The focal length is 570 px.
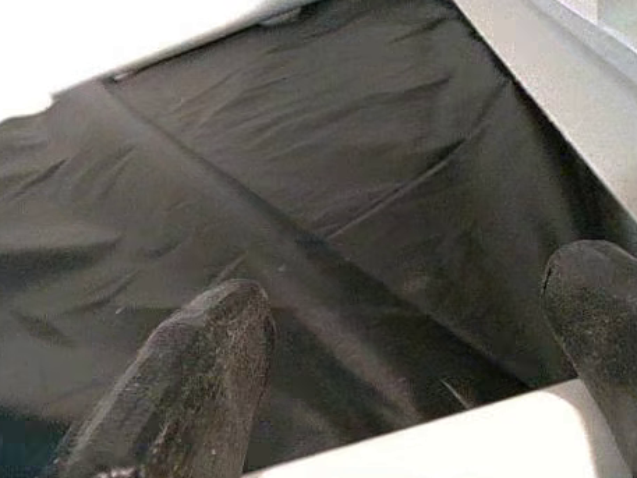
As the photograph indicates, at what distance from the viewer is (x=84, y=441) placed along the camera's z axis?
64 millimetres

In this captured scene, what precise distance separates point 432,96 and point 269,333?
23.6 cm

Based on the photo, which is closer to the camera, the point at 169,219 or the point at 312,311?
the point at 312,311

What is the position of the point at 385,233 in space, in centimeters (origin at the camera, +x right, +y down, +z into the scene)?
(2.7, -0.2, 22.7)

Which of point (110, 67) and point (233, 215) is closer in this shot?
point (233, 215)

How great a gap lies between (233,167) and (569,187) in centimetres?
18.2

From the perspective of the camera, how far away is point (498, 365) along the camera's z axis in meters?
0.16

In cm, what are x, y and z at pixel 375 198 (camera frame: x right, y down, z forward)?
(2.6, -1.8, 24.9)

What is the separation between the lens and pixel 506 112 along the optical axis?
0.27 metres

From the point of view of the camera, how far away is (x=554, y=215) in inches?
7.96

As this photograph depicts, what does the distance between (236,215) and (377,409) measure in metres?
0.14

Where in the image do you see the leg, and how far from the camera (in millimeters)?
(442, 470), 94 millimeters

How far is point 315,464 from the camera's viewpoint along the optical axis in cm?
10.0

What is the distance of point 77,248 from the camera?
0.993 ft

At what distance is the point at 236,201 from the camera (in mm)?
289

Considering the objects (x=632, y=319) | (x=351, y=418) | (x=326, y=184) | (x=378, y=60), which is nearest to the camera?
(x=632, y=319)

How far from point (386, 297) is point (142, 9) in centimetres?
38.4

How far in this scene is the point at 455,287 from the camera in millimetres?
192
